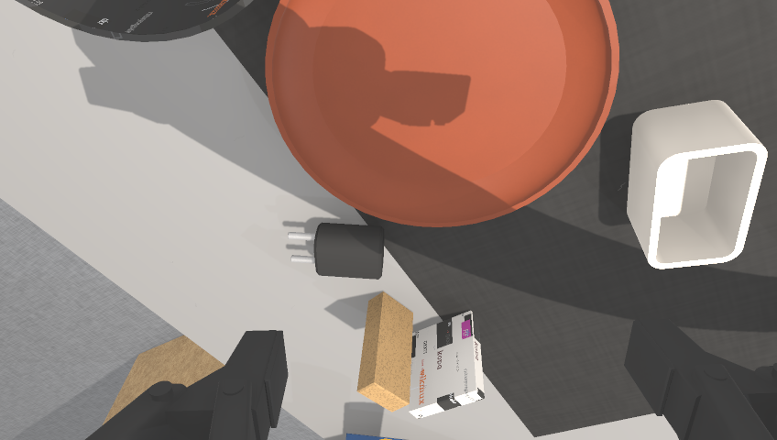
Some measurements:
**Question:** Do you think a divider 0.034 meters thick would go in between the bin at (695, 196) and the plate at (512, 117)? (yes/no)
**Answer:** No

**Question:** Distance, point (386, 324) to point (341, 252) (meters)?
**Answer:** Roughly 0.065 meters

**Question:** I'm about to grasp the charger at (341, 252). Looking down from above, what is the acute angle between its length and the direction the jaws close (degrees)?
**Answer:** Roughly 2 degrees

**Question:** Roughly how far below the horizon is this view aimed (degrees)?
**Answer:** Roughly 50 degrees

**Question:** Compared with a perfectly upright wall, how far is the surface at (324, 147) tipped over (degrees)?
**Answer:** Roughly 66 degrees

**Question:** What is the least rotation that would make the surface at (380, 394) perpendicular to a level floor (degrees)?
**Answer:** Roughly 89 degrees

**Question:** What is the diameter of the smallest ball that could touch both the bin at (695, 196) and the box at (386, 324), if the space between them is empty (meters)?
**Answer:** Roughly 0.151 meters

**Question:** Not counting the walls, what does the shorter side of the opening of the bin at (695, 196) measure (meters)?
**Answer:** Roughly 0.036 meters

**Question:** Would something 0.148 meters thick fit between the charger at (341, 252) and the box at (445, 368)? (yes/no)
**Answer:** No

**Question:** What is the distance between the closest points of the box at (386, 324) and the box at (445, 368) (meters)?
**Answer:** Roughly 0.016 meters

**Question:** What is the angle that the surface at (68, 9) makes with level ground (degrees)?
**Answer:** Roughly 90 degrees

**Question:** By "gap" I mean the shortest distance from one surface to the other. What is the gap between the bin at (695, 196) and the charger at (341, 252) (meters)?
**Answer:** Roughly 0.136 meters

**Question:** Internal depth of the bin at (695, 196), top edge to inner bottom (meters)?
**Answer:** Roughly 0.035 meters

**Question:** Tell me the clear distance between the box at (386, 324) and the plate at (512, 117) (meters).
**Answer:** Roughly 0.073 meters

